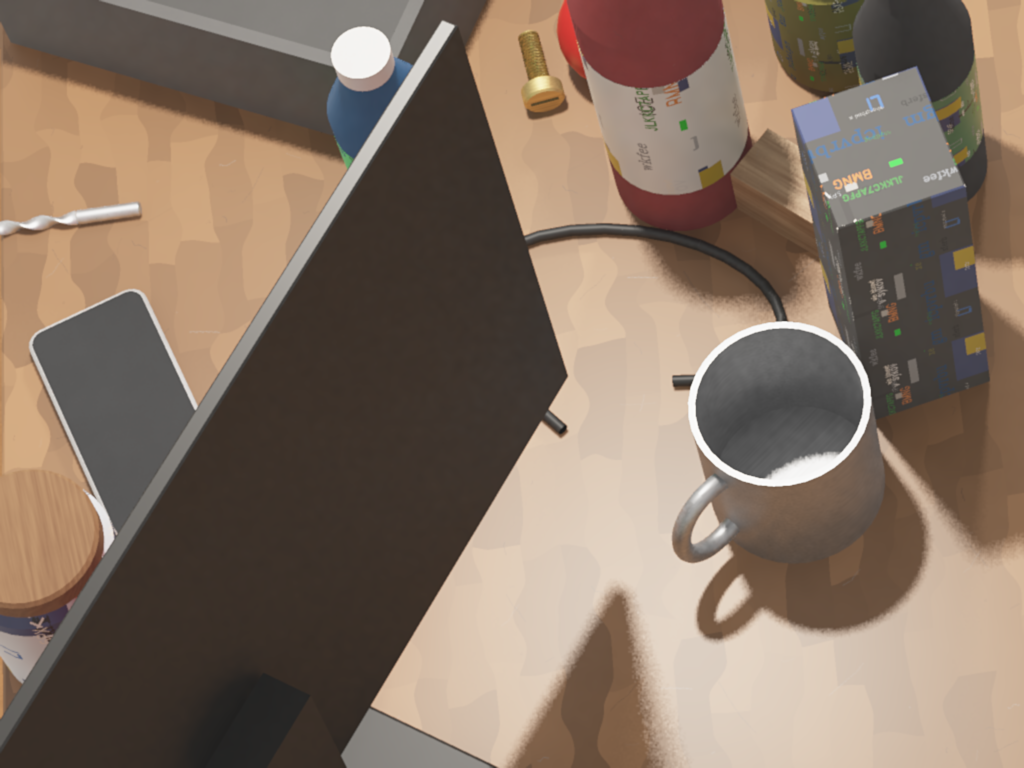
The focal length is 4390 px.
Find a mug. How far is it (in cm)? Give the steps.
Location: (782, 447)
Edges: (778, 561), (780, 322)
Span in pixels = sqrt((780 - 778)^2 + (561 - 322)^2) = 239 px
True span ≈ 12.6 cm
Distance from the camera = focal length * true span / span in pixels = 4390 * 12.6 / 239 = 231.4 cm
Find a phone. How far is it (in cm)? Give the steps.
Location: (115, 395)
Edges: (68, 436), (185, 381)
Span in pixels = sqrt((185 - 68)^2 + (436 - 381)^2) = 129 px
True span ≈ 6.8 cm
Distance from the camera = focal length * true span / span in pixels = 4390 * 6.8 / 129 = 231.4 cm
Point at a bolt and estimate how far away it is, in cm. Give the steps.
Location: (539, 80)
Edges: (527, 31), (547, 110)
Span in pixels = sqrt((547 - 527)^2 + (110 - 31)^2) = 81 px
True span ≈ 4.6 cm
Distance from the camera = focal length * true span / span in pixels = 4390 * 4.6 / 81 = 249.3 cm
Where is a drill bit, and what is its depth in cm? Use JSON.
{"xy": [75, 217], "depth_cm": 239.3}
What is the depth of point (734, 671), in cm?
221.9
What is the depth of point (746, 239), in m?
2.329
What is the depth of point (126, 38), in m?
2.391
